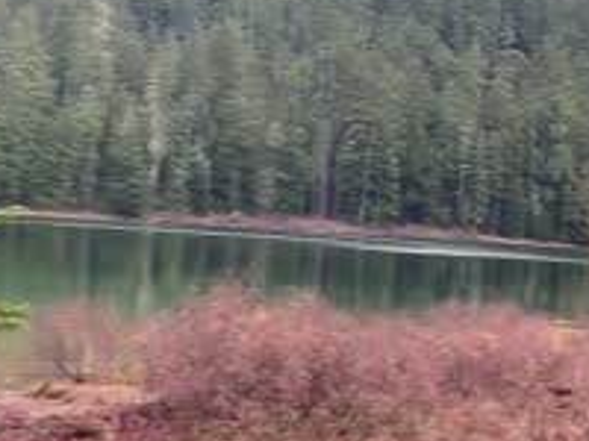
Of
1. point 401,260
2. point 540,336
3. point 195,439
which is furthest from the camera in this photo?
point 401,260

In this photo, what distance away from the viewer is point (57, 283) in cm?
3909

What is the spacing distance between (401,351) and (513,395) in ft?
8.35

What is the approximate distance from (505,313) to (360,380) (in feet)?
22.5

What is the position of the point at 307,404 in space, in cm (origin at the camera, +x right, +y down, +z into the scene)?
(20, 238, 1582)

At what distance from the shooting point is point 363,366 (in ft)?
53.5

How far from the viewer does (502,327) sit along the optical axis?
66.9 ft

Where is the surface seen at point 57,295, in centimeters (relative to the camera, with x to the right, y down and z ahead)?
(-663, 210, 3533)

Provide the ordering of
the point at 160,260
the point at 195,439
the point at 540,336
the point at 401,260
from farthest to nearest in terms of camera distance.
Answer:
the point at 401,260 → the point at 160,260 → the point at 540,336 → the point at 195,439

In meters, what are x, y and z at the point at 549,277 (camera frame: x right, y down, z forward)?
(12.95, 2.93, 60.23)

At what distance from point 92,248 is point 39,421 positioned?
4236 cm

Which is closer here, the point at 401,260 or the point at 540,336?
the point at 540,336

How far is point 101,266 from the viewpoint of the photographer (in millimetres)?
47640

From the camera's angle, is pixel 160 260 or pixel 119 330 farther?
pixel 160 260

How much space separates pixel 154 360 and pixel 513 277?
42532 mm

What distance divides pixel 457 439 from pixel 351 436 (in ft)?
16.9

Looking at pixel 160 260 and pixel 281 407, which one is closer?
pixel 281 407

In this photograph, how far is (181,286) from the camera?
40.5m

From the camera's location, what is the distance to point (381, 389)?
15941 millimetres

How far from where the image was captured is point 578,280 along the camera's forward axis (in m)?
59.4

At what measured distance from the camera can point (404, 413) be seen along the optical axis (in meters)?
14.9

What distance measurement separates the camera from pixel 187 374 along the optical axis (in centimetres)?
1653

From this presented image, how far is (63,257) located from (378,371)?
36031mm
